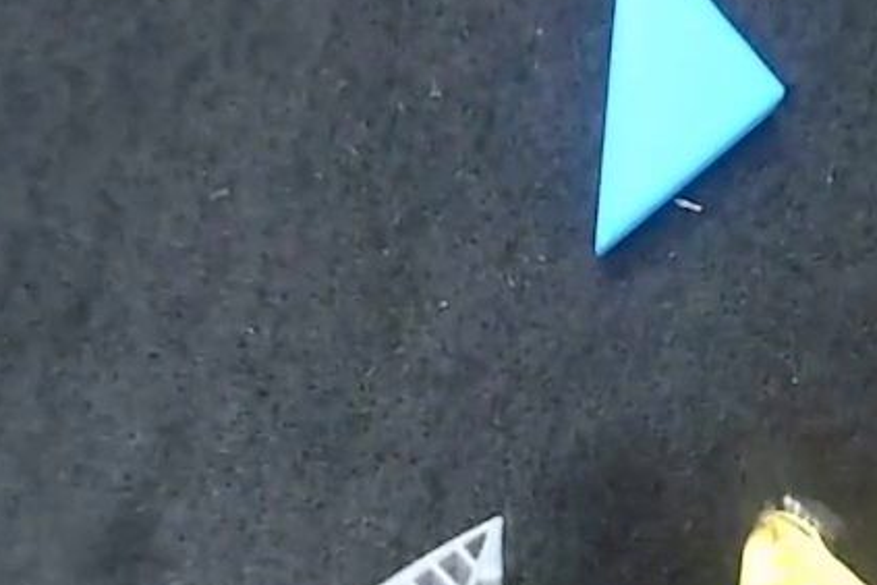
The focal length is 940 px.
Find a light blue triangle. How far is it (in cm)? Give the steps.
Position in the image: (672, 86)
Edges: (605, 86), (781, 102)
Span in the image = sqrt((781 - 605)^2 + (102 - 86)^2) = 177 px
Real span: about 2.5 cm
Distance from the camera = focal length * real span / span in the image = 940 * 2.5 / 177 = 13.3 cm
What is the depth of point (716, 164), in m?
0.142
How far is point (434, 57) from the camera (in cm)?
14.4
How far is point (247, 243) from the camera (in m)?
0.145
